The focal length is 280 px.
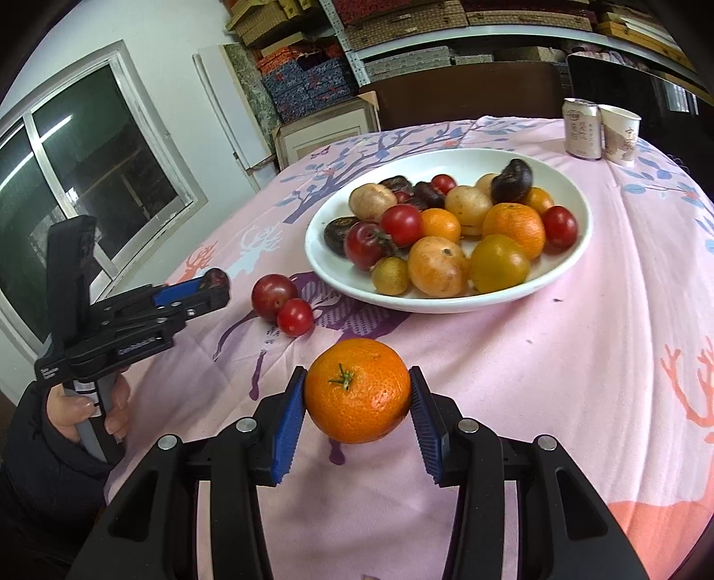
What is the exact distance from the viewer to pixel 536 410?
0.11 m

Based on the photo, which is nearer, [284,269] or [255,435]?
[255,435]

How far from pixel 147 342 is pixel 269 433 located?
0.386 ft

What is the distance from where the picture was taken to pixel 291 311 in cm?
20.0

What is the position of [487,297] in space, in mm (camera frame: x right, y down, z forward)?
(66, -3, 132)

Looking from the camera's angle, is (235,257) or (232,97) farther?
(232,97)

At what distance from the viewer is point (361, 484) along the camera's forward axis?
0.12 metres

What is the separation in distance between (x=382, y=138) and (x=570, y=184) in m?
0.47

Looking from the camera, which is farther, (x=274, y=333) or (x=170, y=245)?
(x=170, y=245)

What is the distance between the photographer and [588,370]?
110 millimetres

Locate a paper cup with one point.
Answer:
(621, 134)

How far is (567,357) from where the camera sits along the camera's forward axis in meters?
0.12

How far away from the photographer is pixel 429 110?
3.080ft

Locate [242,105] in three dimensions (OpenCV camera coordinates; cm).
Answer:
(-65.4, -111.3, 113.8)

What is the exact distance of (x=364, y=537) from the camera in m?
0.10

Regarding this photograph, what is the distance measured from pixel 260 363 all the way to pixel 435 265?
0.15 meters

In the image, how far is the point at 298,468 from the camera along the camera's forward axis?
136 millimetres

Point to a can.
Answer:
(581, 128)

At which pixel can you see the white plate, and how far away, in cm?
[576, 250], 12.7 cm

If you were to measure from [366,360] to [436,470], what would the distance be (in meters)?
0.05
